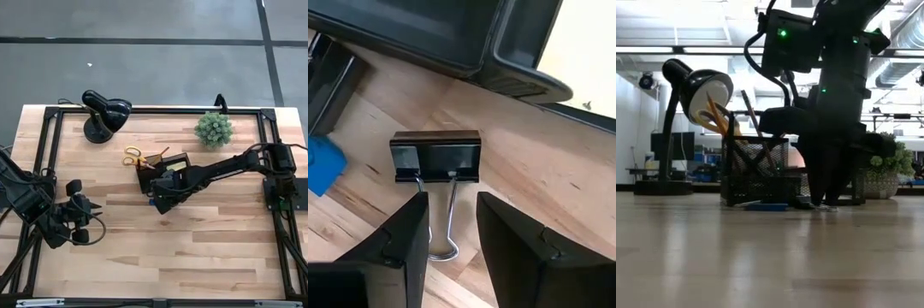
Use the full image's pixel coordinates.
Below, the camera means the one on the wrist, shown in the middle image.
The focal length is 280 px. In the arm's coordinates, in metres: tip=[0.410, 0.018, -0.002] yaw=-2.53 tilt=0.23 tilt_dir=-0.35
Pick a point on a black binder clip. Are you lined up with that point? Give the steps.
Black binder clip: at (435, 158)
Where the gripper would land: (456, 198)
Offset right in the image: about -0.008 m
Offset up in the image: about 0.019 m
Image right, in the arm's axes = (cos(yaw), sin(yaw)) = (cos(-2.53), sin(-2.53)) = (-0.819, -0.574)
Image up, in the arm's axes = (-sin(yaw), cos(yaw)) = (0.574, -0.819)
Move = offset right * image right + offset up * image up = -0.008 * (-0.819, -0.574) + 0.019 * (0.574, -0.819) = (0.017, -0.011) m
New position = tip + move = (0.410, 0.018) + (0.017, -0.011) = (0.427, 0.007) m
Distance to move = sqrt(0.017^2 + (-0.011)^2) = 0.02025 m
Lined up (within 0.02 m)? 0.02025 >= 0.02, so no
